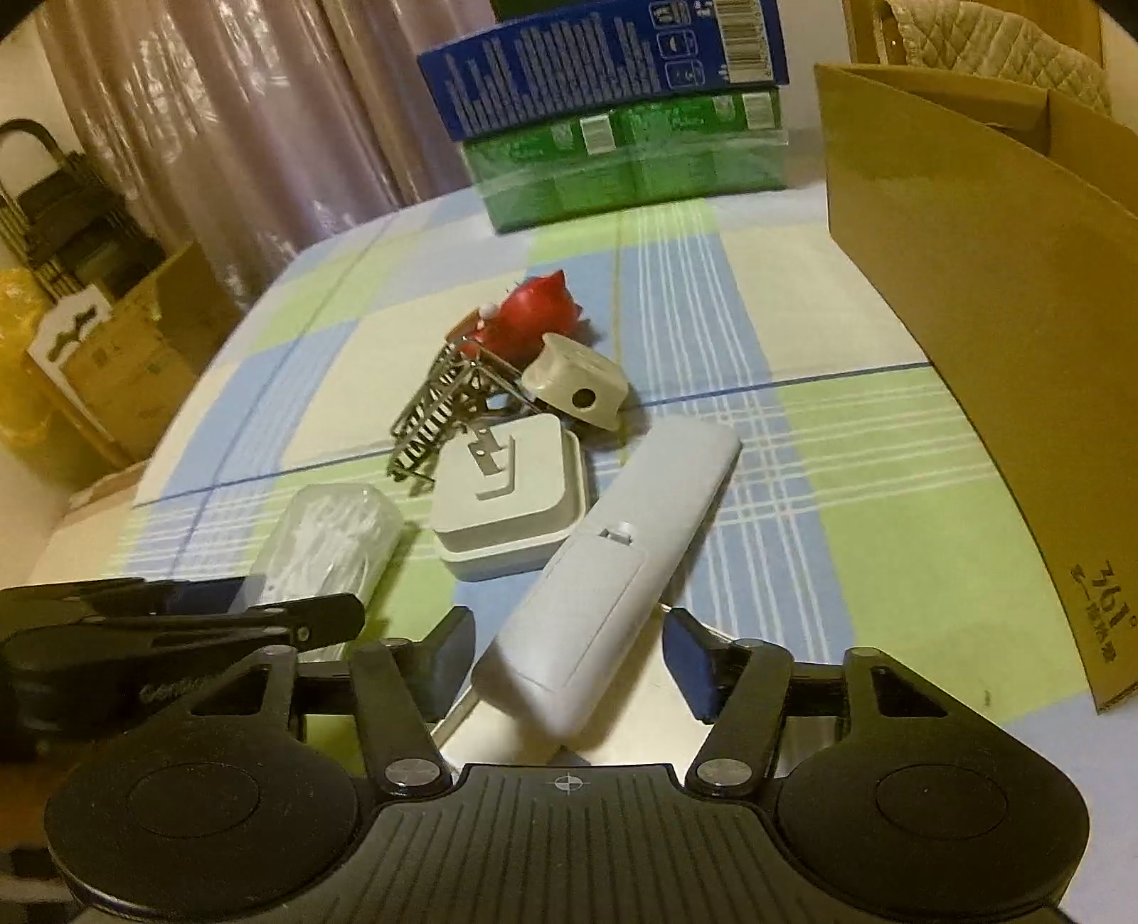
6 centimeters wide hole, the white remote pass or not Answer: yes
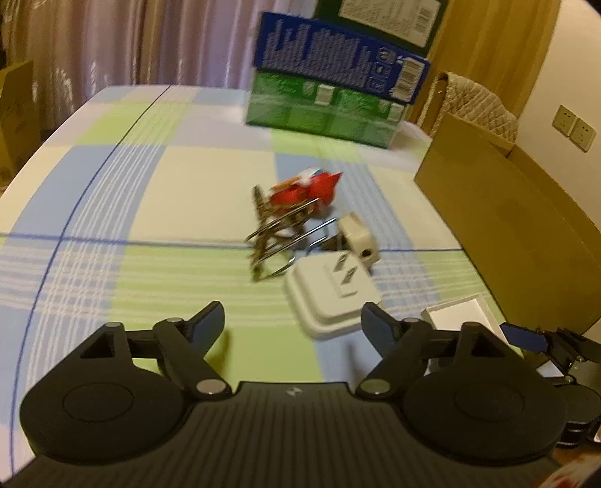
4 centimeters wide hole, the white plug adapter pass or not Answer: no
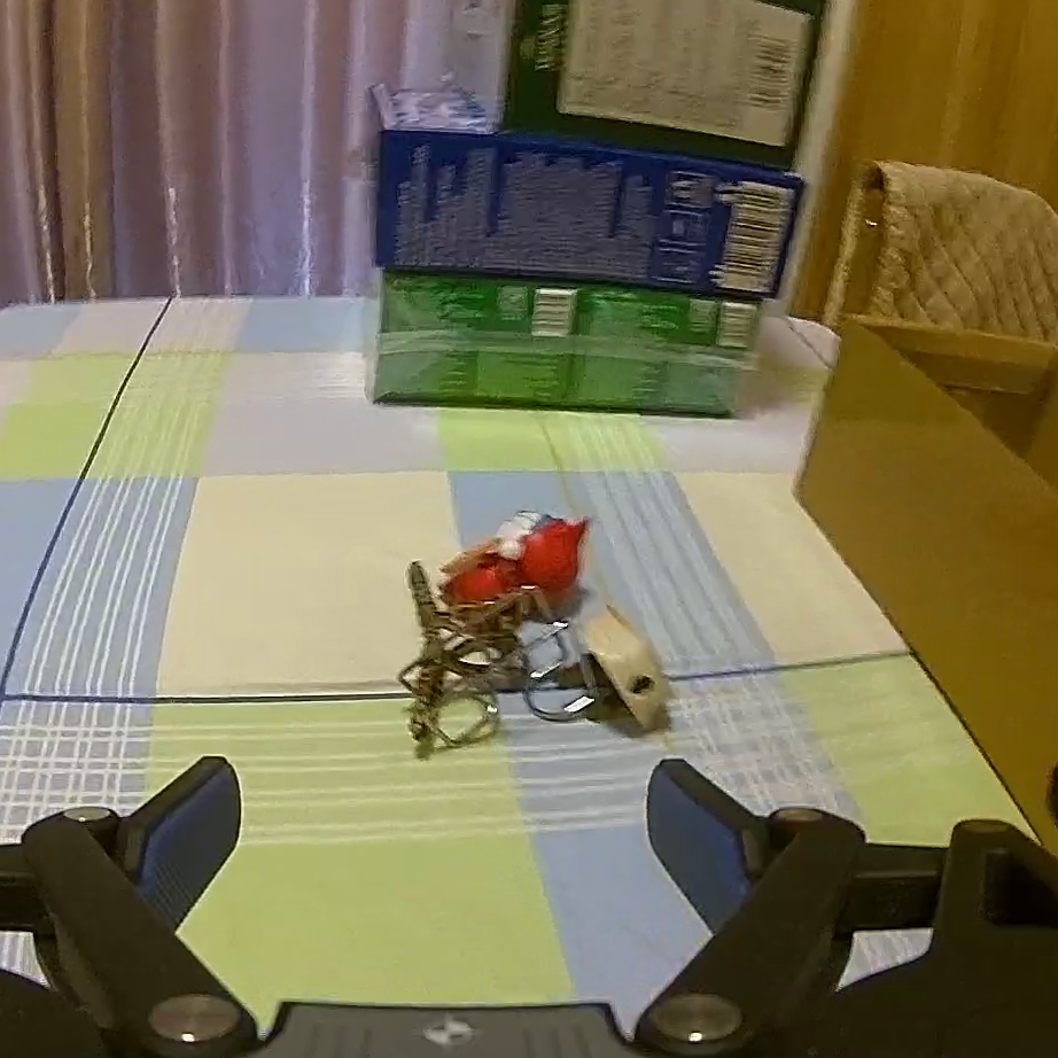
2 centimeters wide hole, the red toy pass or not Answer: no
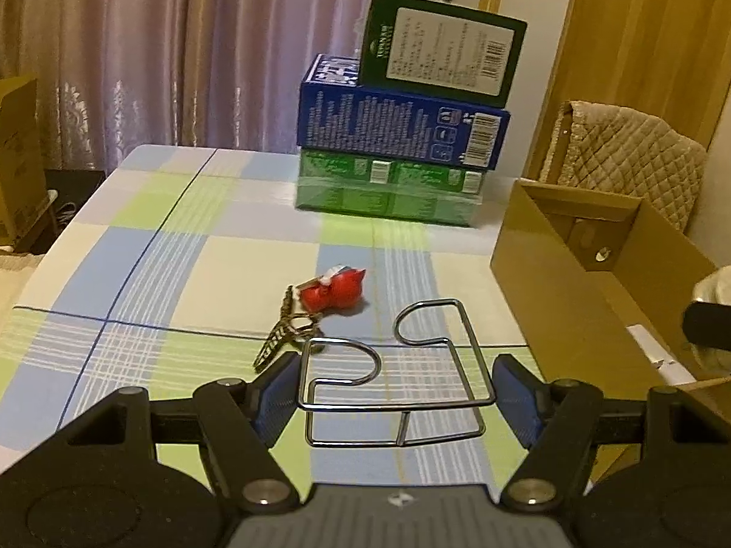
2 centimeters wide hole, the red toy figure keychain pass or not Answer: no
